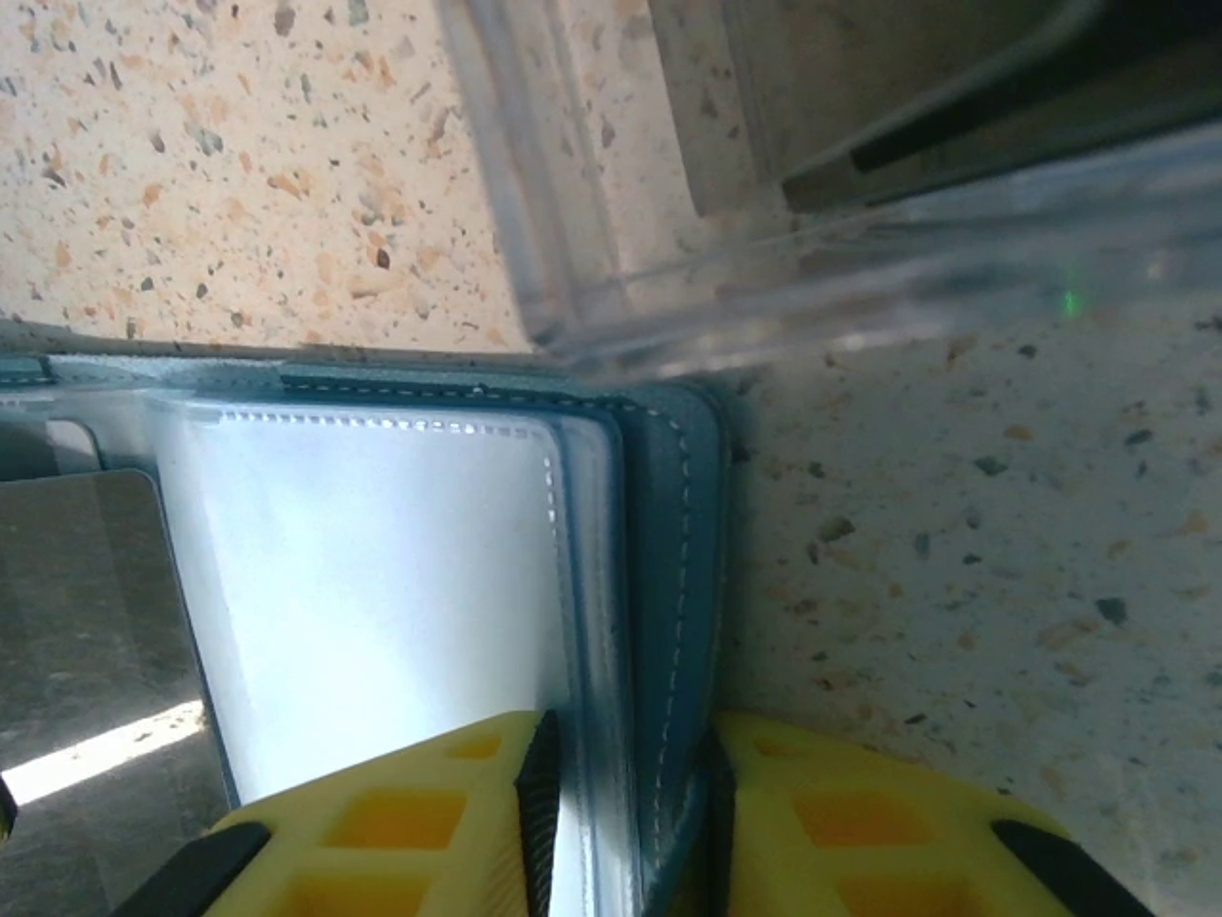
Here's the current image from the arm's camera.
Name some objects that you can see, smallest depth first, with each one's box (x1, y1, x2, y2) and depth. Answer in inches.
clear plastic box: [441, 0, 1222, 378], 2.9 in
black object: [0, 470, 231, 917], 4.2 in

